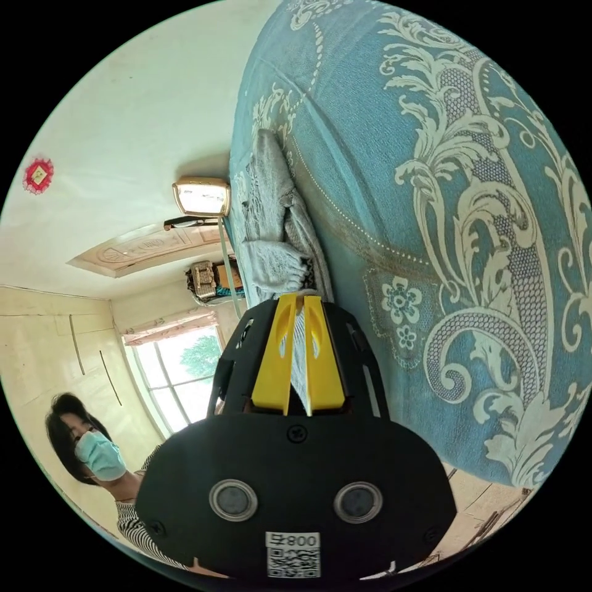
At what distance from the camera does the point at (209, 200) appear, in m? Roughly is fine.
About 0.94m
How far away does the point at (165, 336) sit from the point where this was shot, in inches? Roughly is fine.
About 103in
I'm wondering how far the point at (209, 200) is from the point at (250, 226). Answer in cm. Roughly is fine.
About 72cm
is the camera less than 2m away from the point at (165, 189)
Yep
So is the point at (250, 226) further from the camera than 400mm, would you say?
Yep
